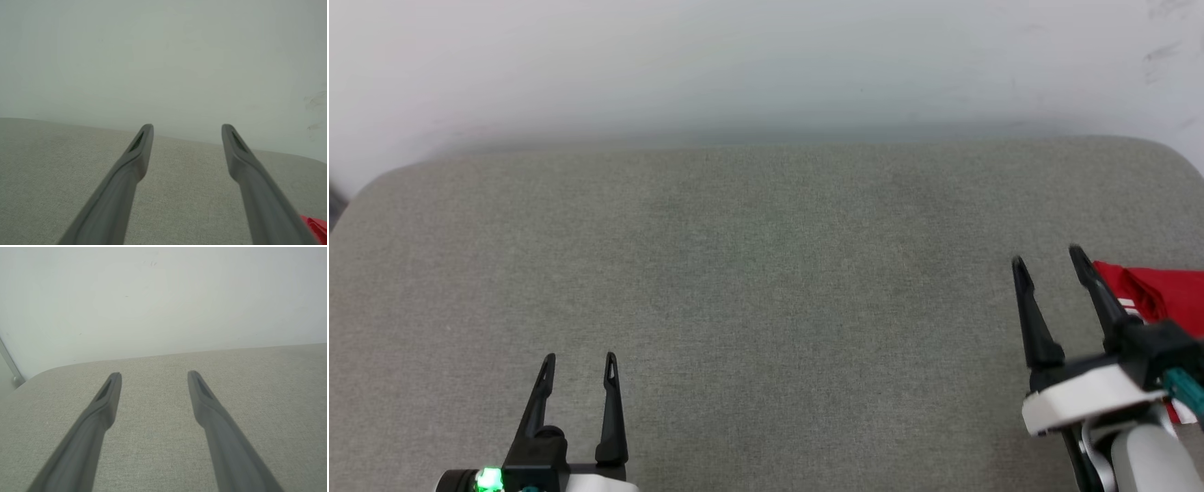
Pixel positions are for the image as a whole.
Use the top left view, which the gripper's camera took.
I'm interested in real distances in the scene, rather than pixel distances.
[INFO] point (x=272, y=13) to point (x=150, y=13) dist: 358mm
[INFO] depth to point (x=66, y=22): 630mm
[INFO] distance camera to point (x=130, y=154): 87mm
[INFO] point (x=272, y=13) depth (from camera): 434mm
